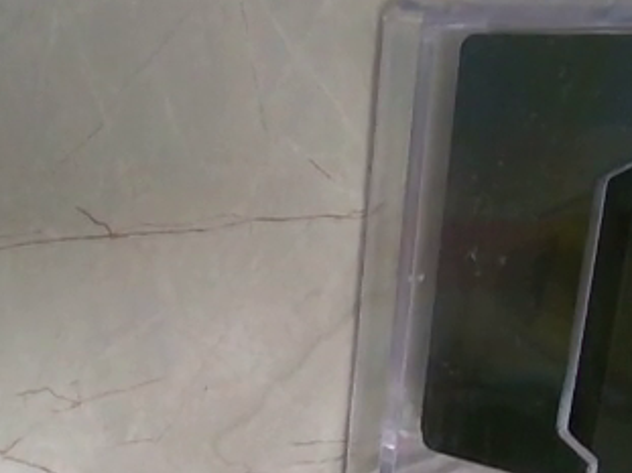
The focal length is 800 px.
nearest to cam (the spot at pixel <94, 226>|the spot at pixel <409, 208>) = the spot at pixel <94, 226>
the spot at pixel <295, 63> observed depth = 146 millimetres
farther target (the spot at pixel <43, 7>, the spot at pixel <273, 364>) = the spot at pixel <273, 364>
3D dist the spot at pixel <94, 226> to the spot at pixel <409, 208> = 73 millimetres
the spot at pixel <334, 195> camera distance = 158 millimetres
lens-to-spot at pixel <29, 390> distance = 123 millimetres
